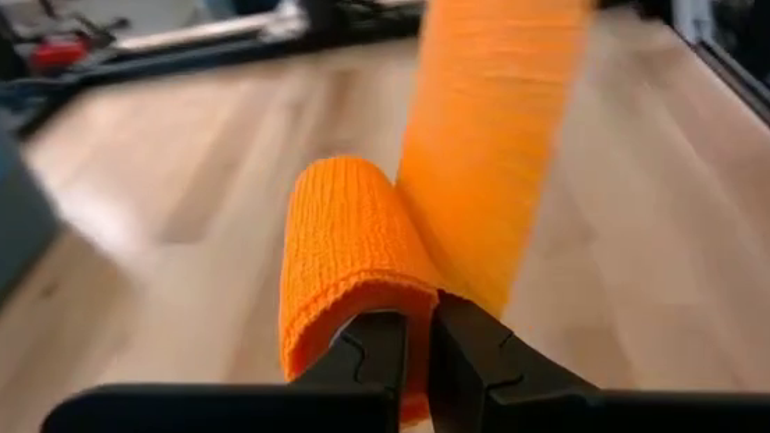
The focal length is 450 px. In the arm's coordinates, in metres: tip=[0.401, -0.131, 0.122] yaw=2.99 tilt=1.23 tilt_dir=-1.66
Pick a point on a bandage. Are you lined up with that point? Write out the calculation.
Bandage: pixel (350, 270)
Where the gripper would land if it went straight down: (406, 302)
Offset right in the image ≈ -0.009 m
Offset up in the image ≈ -0.008 m (as if seen from straight overhead; perspective puts the point's pixel above the landing spot)
Image right, in the arm's axes = (cos(yaw), sin(yaw)) = (cos(2.99), sin(2.99)) = (-0.989, 0.151)
Image up, in the arm's axes = (-sin(yaw), cos(yaw)) = (-0.151, -0.989)
Move = offset right × image right + offset up × image up = -0.009 × (-0.989, 0.151) + (-0.008) × (-0.151, -0.989) = (0.010, 0.007) m
Goal = tip + move = (0.401, -0.131) + (0.010, 0.007) = (0.411, -0.124) m
Distance to move = √(0.010² + 0.007²) = 0.012 m
Lined up (within 0.02 m)? 0.012 < 0.02, so yes
